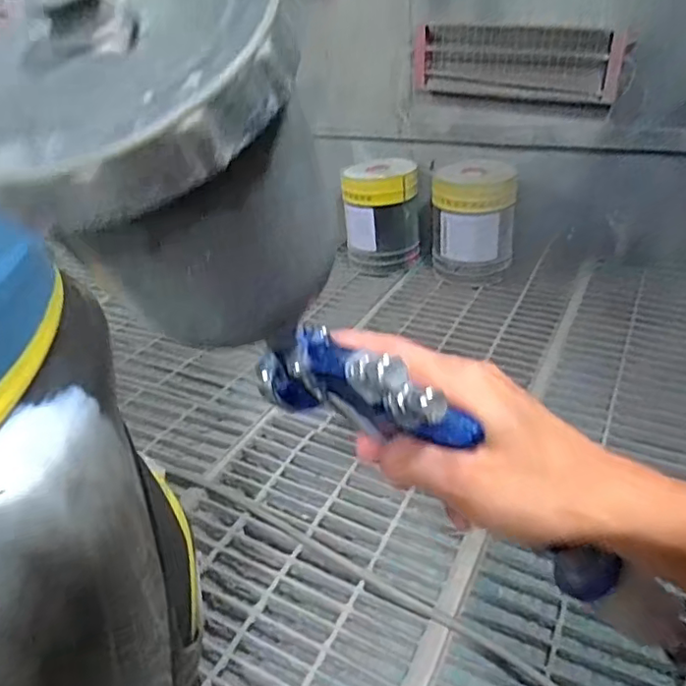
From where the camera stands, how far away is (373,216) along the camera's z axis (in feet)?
6.285

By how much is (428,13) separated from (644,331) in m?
1.108

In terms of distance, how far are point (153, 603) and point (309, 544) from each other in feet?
1.732

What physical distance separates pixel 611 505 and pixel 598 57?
5.362 feet

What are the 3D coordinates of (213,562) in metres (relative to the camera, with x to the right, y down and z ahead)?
(-0.235, 0.400, 1.088)

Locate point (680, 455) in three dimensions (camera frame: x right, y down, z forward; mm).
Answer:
(718, 239, 1270)

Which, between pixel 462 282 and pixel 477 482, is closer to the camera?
pixel 477 482

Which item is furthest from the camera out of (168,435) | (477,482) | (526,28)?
(526,28)

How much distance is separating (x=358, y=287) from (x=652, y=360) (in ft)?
2.980

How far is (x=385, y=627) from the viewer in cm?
99.1

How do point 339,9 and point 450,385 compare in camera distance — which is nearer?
point 450,385

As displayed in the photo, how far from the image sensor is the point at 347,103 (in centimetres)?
202.6

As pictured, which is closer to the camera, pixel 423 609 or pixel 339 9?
pixel 423 609

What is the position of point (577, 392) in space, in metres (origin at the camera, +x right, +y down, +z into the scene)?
(0.562, 0.119, 1.432)

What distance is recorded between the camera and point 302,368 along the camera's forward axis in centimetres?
28.1

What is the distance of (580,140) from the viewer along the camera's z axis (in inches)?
66.99

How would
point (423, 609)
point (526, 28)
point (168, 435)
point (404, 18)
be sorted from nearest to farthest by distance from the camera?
point (423, 609)
point (168, 435)
point (526, 28)
point (404, 18)

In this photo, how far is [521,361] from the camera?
153.7cm

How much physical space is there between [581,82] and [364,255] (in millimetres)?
806

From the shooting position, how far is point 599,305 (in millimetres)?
1736

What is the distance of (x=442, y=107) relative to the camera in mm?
1869

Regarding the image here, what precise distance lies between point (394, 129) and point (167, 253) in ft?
6.465

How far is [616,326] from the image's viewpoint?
5.370 ft
